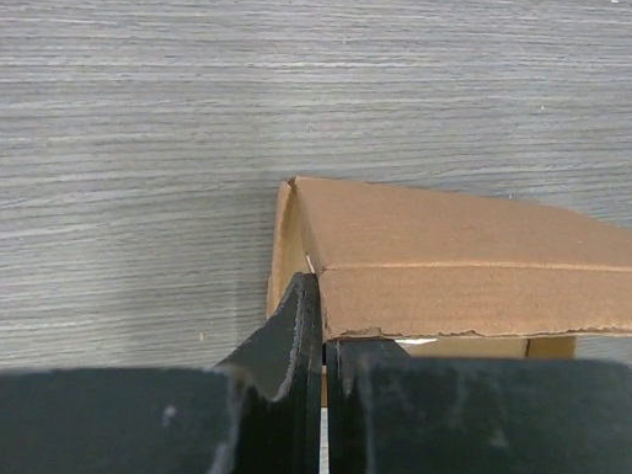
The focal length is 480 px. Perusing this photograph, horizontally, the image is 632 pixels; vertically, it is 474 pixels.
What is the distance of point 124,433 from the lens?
32 millimetres

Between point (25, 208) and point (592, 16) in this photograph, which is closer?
point (25, 208)

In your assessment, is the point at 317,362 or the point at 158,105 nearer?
the point at 317,362

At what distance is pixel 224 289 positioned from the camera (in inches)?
8.17

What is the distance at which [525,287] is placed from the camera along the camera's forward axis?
0.12 meters

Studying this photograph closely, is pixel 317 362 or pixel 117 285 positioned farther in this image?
pixel 117 285

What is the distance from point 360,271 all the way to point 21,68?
0.551 feet

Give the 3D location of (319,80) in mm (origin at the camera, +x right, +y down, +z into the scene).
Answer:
(1, -70, 217)

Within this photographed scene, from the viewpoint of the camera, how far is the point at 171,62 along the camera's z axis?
205mm

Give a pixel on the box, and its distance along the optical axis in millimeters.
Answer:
(492, 273), 119 millimeters

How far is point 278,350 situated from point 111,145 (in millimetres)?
146

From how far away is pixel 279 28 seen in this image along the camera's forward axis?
0.21 metres

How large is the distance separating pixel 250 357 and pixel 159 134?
0.470ft

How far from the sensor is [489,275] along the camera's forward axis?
0.12m

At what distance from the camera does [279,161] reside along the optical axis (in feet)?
0.70

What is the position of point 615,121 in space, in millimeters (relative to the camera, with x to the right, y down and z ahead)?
(158, -61, 246)

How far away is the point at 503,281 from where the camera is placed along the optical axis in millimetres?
117

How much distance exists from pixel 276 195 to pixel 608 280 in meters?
0.13
